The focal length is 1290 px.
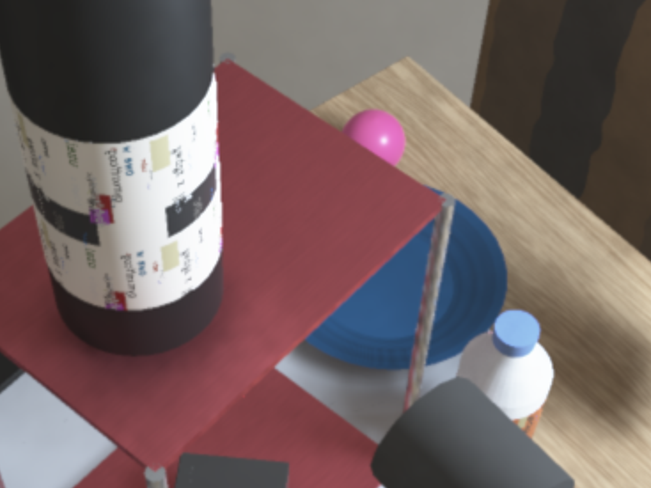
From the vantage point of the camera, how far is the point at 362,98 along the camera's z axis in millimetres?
1204

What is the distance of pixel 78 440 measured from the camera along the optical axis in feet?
3.163

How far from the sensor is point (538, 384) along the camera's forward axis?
2.859ft

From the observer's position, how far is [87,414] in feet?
2.063
